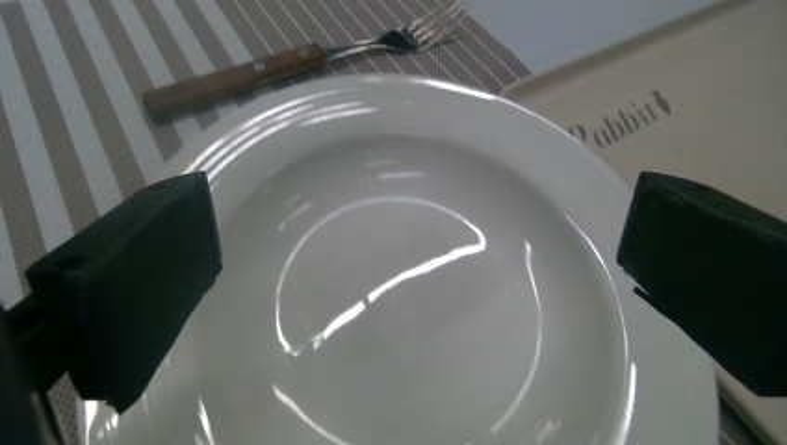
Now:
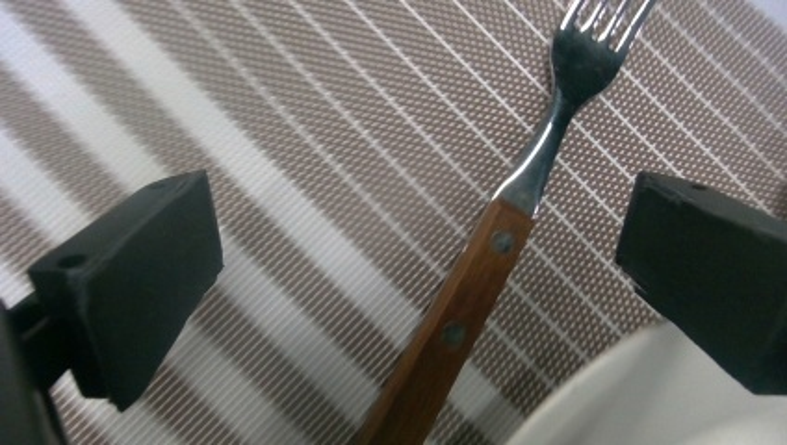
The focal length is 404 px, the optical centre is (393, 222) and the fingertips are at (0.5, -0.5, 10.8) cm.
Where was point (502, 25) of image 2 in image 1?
[367, 21]
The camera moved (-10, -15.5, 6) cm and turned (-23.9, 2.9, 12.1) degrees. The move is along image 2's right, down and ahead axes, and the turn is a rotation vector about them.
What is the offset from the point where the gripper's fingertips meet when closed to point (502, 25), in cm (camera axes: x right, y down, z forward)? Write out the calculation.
In image 1: (367, 21)
Lens distortion: small
With the camera's turn undone = (367, 21) rotated by (23.9, -2.9, -12.1) degrees = (250, -248)
Parallax in y = -248 - 25 = -273 px
Pixels from centre = -248 - 222 = -470 px
Depth = (focal length * move down - pixels from centre * move ahead) / parallax = (404 * (-15.5) - (-470) * 6) / (-273) = (-6262 - (-2820)) / (-273) = -3442 / (-273) = 12.6 cm
Right of the camera = (x - centre x) * depth / focal length = (502 - 393) * 12.6 / 404 = 3.4 cm
Down from the camera = (y - centre y) * depth / focal length = (25 - 222) * 12.6 / 404 = -6.1 cm
From the fingertips = (right, down, depth) - fingertips = (3.4, -6.1, 12.6) - (0.5, -0.5, 10.8) = (2.9, -5.6, 1.8) cm
Between the fingers? no
